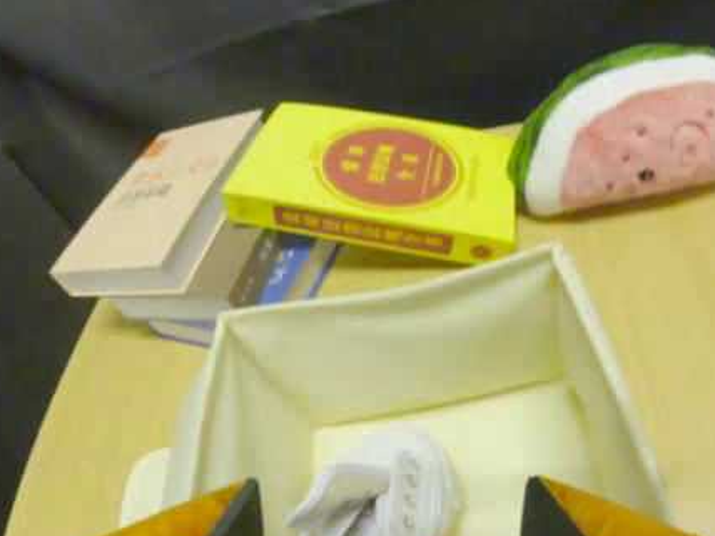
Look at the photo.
Is the watermelon-slice plush at pixel x=649, y=131 or is the spot at pixel x=65, y=386 the farther one from the camera?
I think the spot at pixel x=65, y=386.
Hey, which is nearer the camera, the spot at pixel x=690, y=214 or the open box at pixel x=390, y=363?
The open box at pixel x=390, y=363 is in front.
what is distance of the yellow book at pixel x=375, y=182 to the camera
Use centimetres. No need to be exact.
47 cm from the camera.
